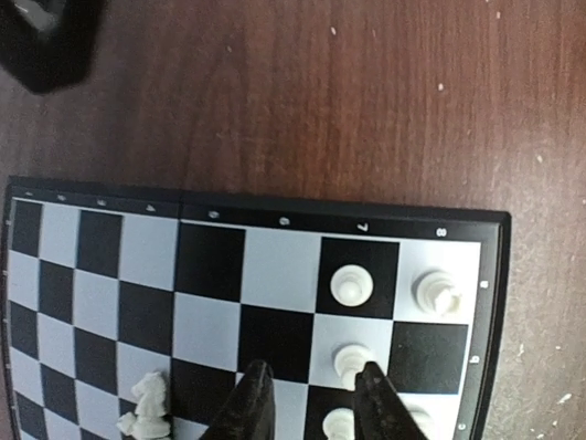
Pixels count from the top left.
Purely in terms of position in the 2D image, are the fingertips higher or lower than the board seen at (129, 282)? The fingertips are lower in the 2D image.
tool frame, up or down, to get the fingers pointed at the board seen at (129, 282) Go down.
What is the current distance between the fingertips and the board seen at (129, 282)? It measures 4.3 inches.
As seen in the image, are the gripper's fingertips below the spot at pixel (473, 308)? Yes.
